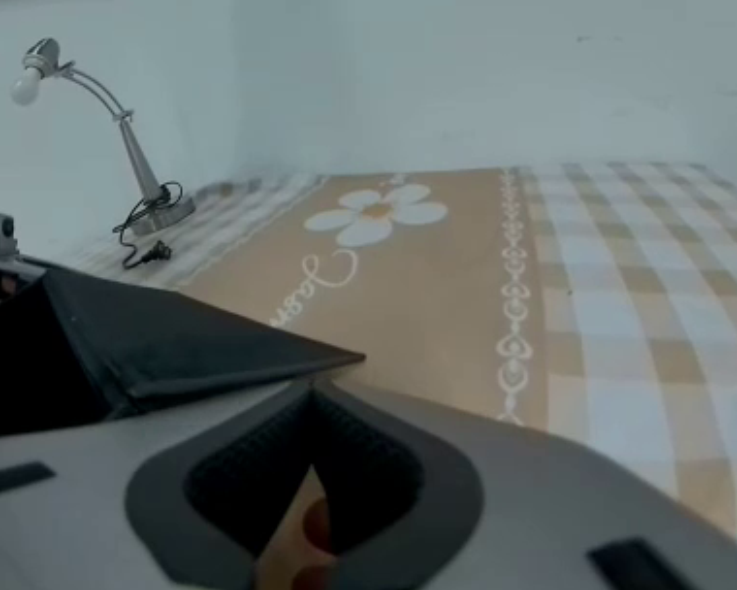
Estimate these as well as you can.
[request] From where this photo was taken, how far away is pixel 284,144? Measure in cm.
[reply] The camera is separated from pixel 284,144 by 51.8 cm.
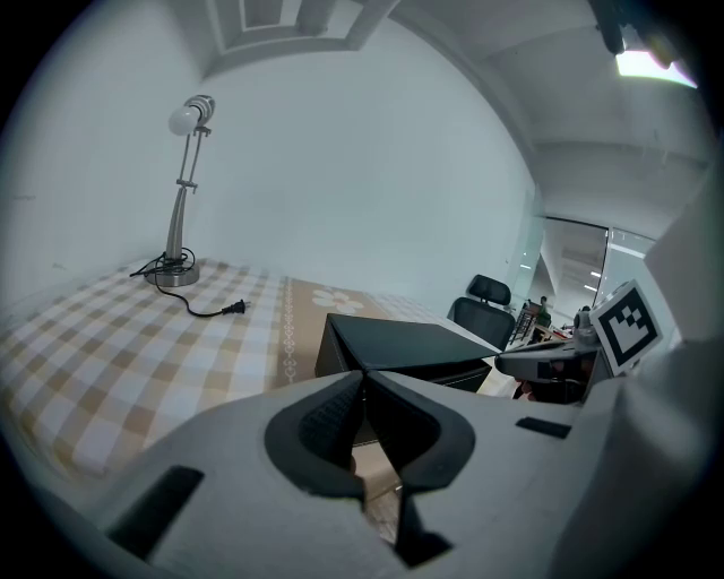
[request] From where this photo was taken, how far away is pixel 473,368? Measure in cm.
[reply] The camera is separated from pixel 473,368 by 17.5 cm.
